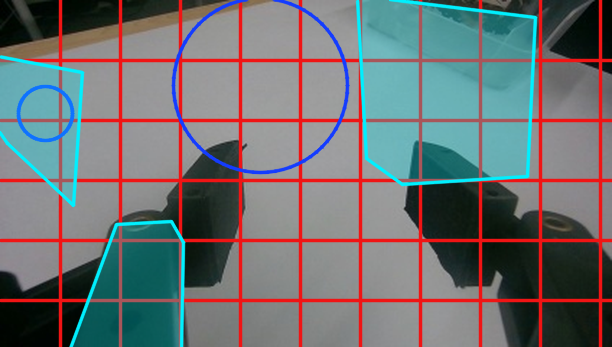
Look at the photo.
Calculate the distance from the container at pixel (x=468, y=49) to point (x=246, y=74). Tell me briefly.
approx 26 cm
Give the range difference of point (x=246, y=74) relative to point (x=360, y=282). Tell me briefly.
It's 14 cm farther away.
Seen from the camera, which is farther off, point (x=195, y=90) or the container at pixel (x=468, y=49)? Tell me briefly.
Probably the container at pixel (x=468, y=49).
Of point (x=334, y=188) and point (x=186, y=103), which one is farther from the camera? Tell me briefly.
Point (x=186, y=103) is further away.
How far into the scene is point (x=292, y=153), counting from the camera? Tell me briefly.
The camera is 26 cm from point (x=292, y=153).
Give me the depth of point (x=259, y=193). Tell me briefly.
It's about 23 cm away.
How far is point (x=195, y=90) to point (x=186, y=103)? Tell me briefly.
It's about 2 cm.
